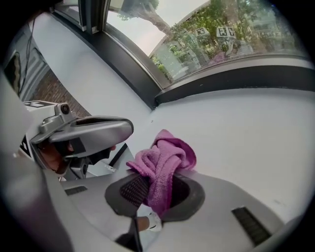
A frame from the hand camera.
### In this picture, how far from the camera is the cloth at x=164, y=160, in cm? Return JSON.
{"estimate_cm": 8.5}

### In this picture, how far from the camera is the spot at x=134, y=83, in cm? Return JSON.
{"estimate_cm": 33.7}

### In this picture, how far from the camera is the spot at x=205, y=143, in cm? Return JSON.
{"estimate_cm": 11.9}

### In this picture, how far from the camera is the spot at x=191, y=131, in cm? Return JSON.
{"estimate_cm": 15.7}

### In this picture, how far from the camera is the spot at x=147, y=114, in cm? Return JSON.
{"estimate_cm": 44.2}

### In this picture, how far from the camera is the spot at x=227, y=123, in cm? Return JSON.
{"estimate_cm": 10.7}

